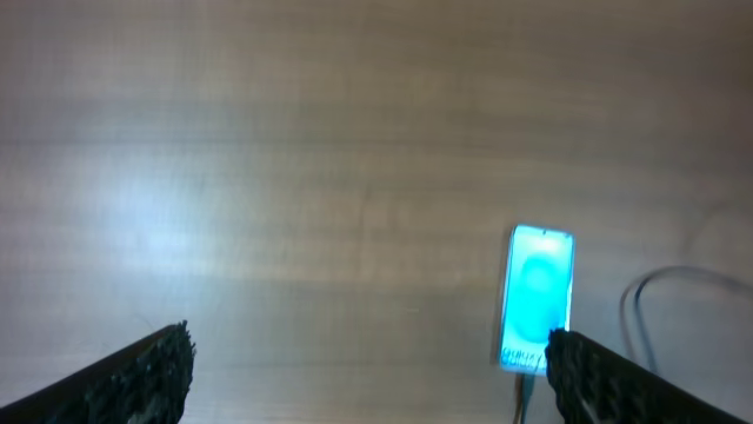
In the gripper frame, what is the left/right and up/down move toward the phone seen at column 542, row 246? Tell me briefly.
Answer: Go 18.0 centimetres right and 14.3 centimetres down.
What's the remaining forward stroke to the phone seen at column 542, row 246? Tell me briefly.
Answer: 28.6 centimetres along the approach axis.
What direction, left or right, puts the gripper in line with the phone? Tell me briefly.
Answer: Confirmed: right.
